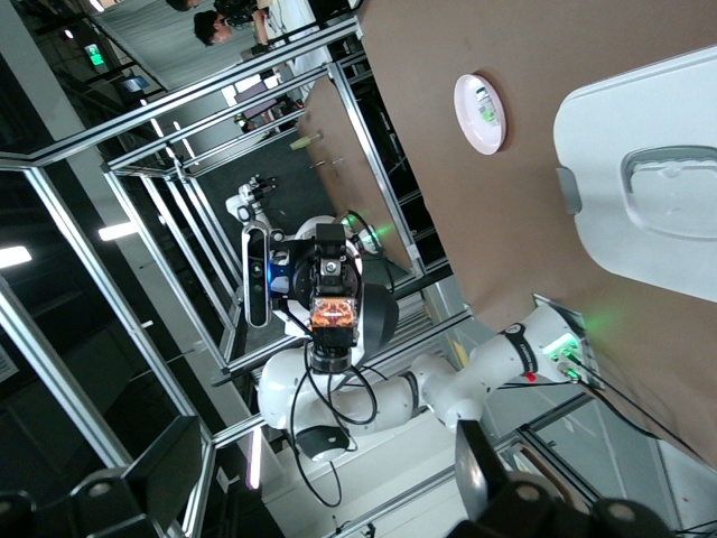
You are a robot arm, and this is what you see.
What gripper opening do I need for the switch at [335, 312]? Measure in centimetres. approx. 3.1 centimetres
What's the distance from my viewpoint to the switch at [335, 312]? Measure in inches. approx. 18.6 inches
